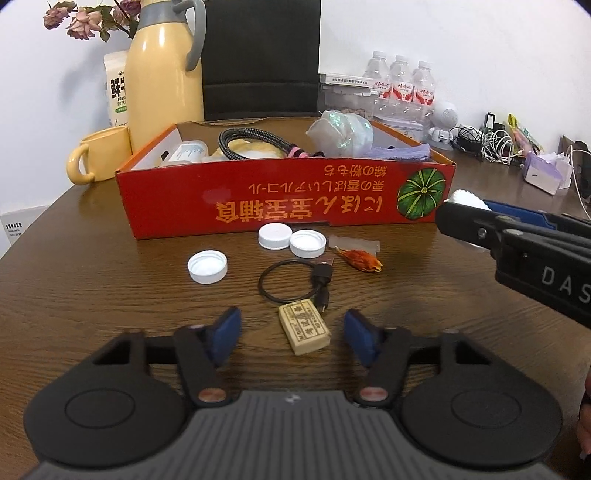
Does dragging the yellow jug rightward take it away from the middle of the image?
no
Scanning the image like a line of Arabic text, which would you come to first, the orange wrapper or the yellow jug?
the orange wrapper
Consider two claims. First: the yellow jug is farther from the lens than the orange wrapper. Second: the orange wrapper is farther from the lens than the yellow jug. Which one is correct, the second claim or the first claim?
the first claim
